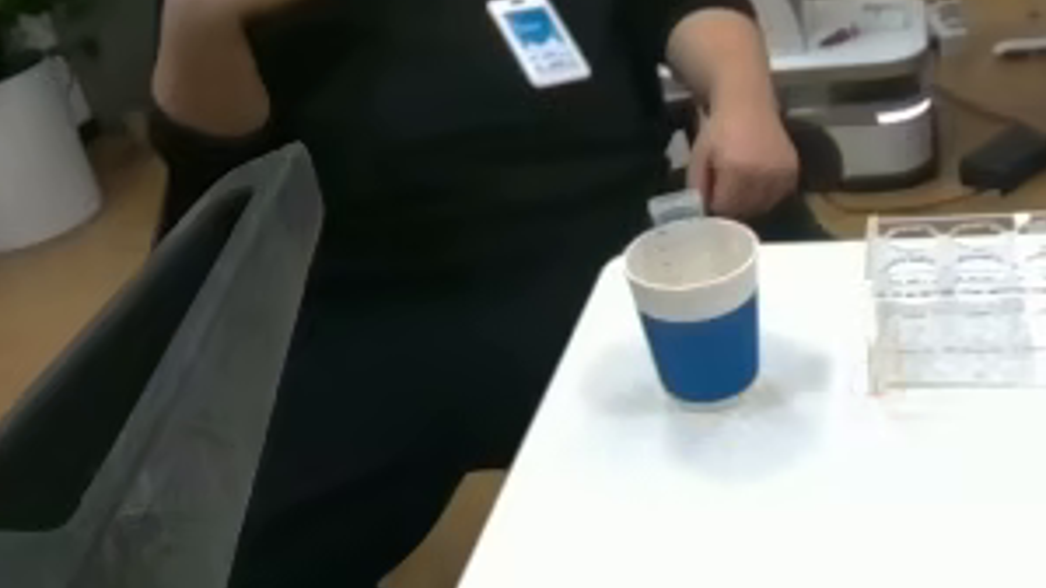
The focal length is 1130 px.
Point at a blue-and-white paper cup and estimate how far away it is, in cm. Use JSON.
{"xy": [694, 260], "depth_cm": 65.5}
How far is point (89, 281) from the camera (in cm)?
257.5
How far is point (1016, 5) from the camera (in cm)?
320.4
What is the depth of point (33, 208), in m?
2.736
